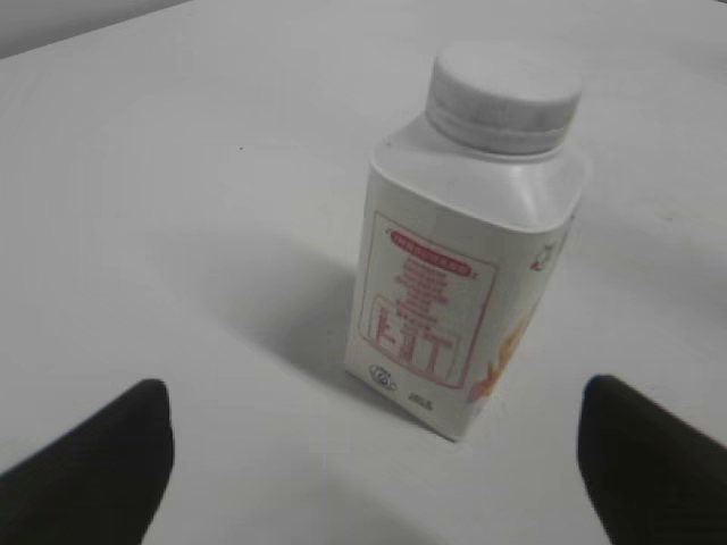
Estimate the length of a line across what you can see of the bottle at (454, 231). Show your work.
True span ≈ 12.2 cm
Opposite edges: (382, 393), (535, 53)
Span in pixels = √((535 − 382)² + (393 − 53)²) = 373 px
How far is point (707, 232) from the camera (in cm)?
31.2
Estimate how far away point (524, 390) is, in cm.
21.6
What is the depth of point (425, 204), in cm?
14.8
